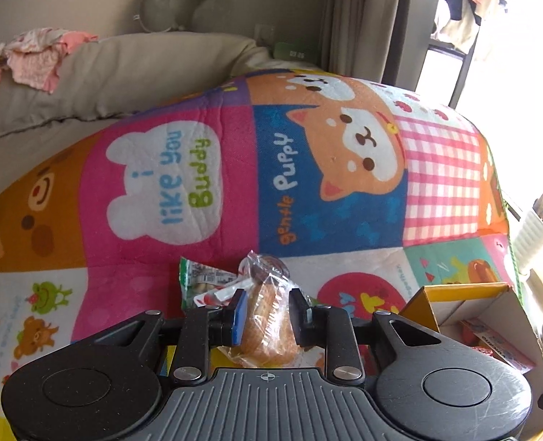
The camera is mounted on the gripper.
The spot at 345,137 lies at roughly 30.6cm from the camera.
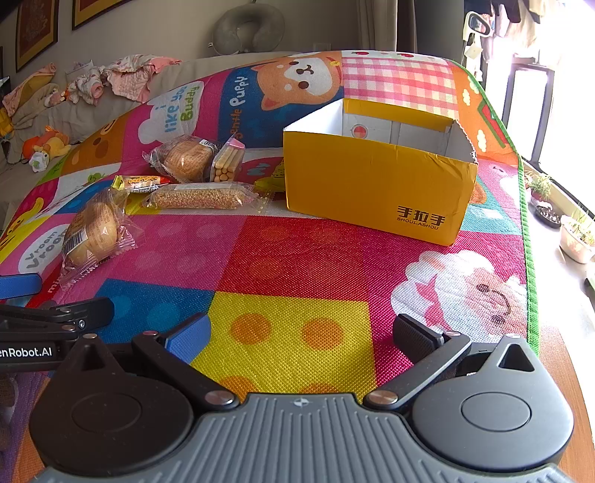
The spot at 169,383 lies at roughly 6.3cm from the camera.
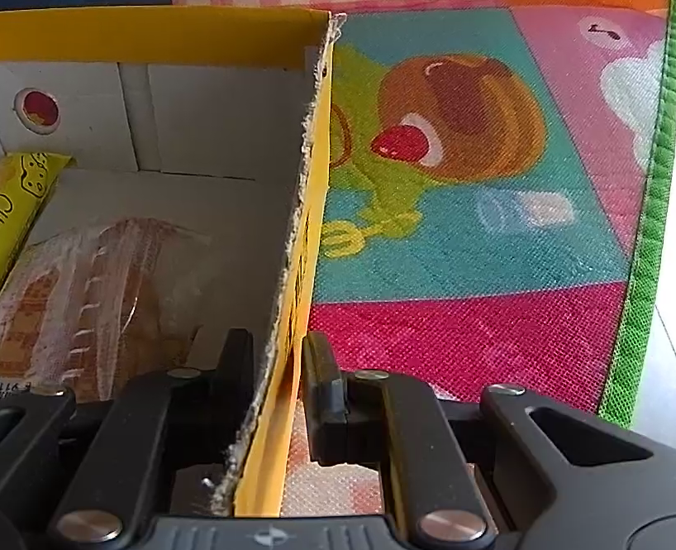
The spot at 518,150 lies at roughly 26.8cm from the camera.
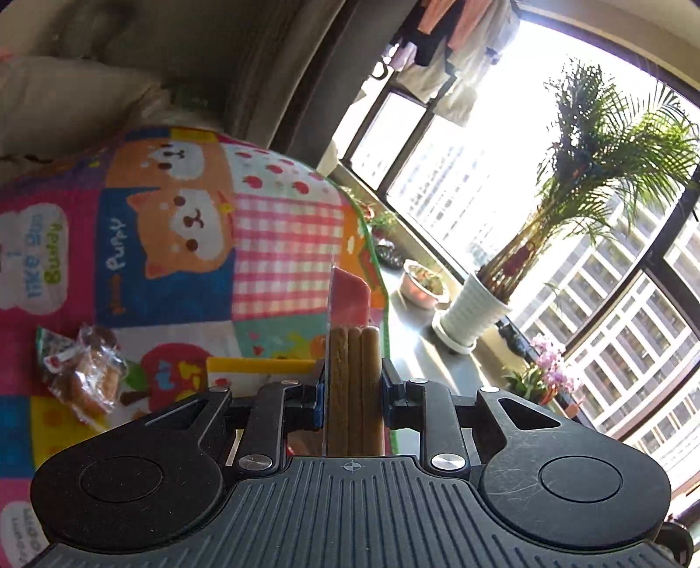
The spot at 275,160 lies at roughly 55.2cm from the camera.
